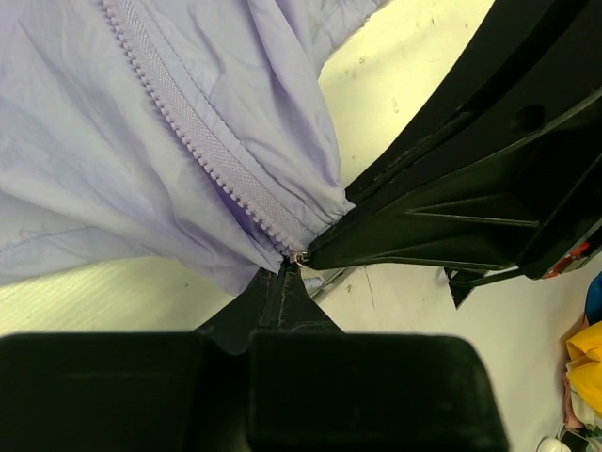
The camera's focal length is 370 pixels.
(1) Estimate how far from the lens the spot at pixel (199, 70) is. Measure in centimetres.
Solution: roughly 15.1 centimetres
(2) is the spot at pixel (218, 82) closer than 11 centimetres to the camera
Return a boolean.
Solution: false
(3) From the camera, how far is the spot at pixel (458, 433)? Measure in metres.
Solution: roughly 0.029 metres
